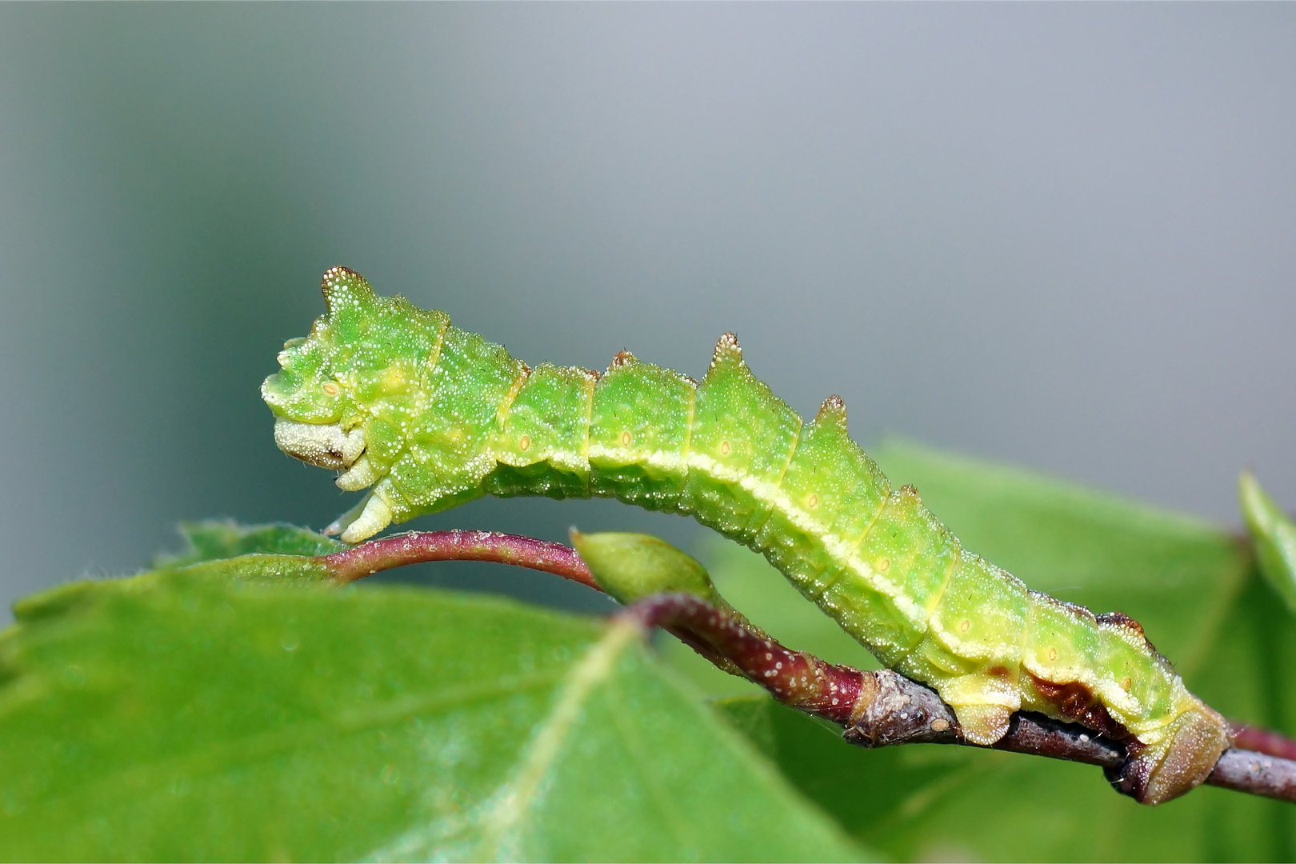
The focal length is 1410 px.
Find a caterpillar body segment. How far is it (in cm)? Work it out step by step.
Position in the image: (733, 483)
Edge pixels: (294, 340), (1226, 730)
Size in pixels = √((1226 − 294)² + (730 − 340)²) = 1010 px
True size ≈ 2.4 cm
Depth = focal length × true size / size in pixels = 1410 × 2.4 / 1010 = 3.4 cm
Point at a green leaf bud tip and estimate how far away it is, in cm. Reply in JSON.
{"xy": [1289, 557], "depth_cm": 3.7}
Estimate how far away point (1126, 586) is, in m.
0.047
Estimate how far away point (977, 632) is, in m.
0.033
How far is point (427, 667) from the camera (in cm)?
2.4
